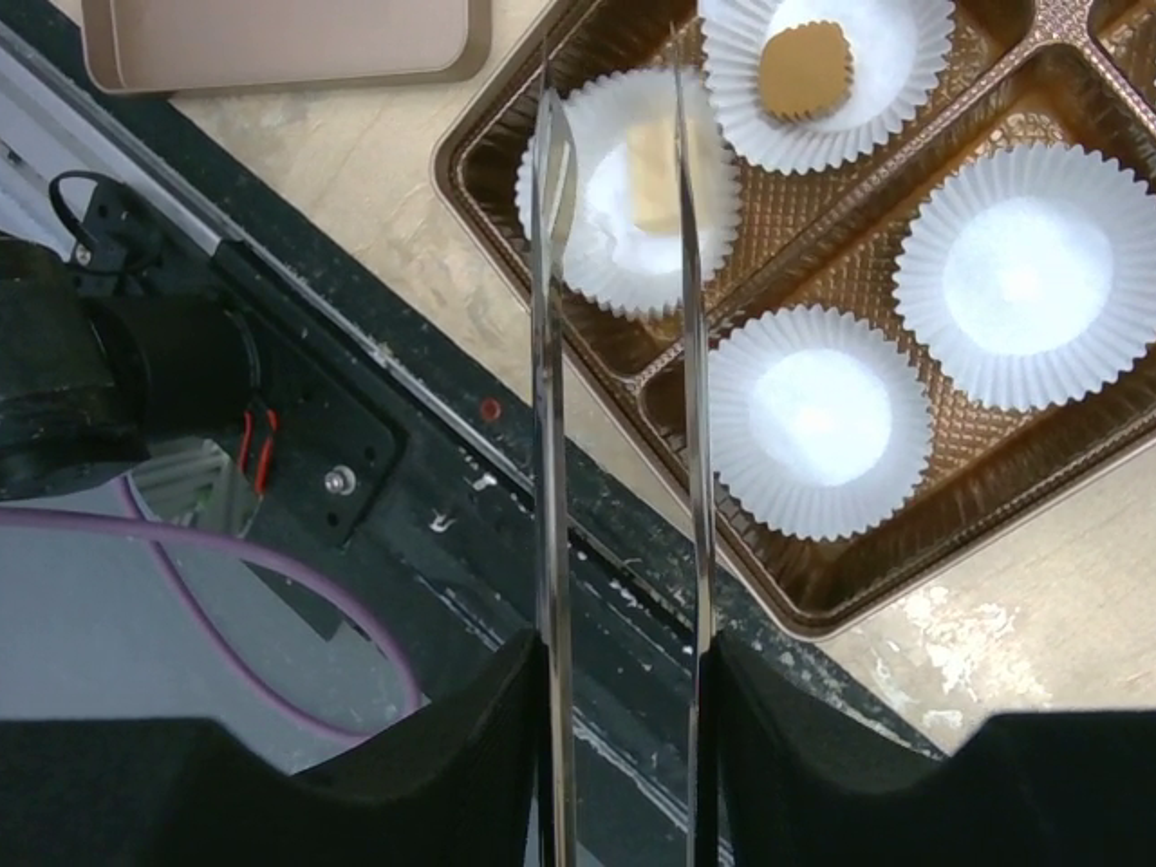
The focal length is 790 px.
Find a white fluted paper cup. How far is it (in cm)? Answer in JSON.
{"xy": [1039, 262], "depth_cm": 24.1}
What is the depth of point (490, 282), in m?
0.318
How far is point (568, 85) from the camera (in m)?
0.256
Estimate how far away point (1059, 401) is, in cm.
22.7
